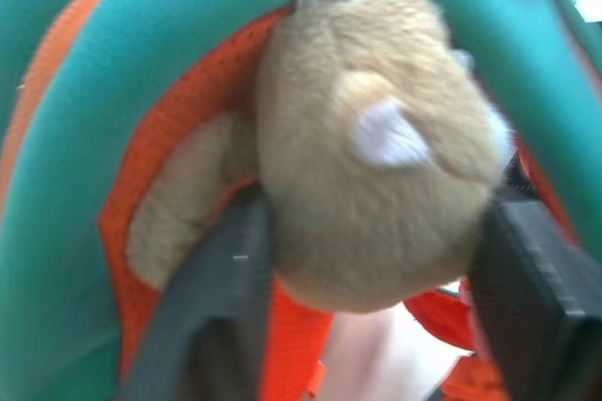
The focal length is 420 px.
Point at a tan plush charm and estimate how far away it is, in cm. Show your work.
Position in the image: (383, 147)
Edges: (257, 114), (455, 277)
Size in the image = √((455 - 257)² + (277 - 114)²) = 256 px
True size ≈ 5.1 cm
Distance = focal length × true size / size in the image = 420 × 5.1 / 256 = 8.4 cm
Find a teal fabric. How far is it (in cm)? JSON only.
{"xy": [502, 14], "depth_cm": 8.5}
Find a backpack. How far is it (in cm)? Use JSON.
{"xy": [125, 32], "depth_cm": 6.9}
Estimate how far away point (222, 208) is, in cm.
8.4
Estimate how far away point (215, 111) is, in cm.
8.2
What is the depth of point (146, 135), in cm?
7.8
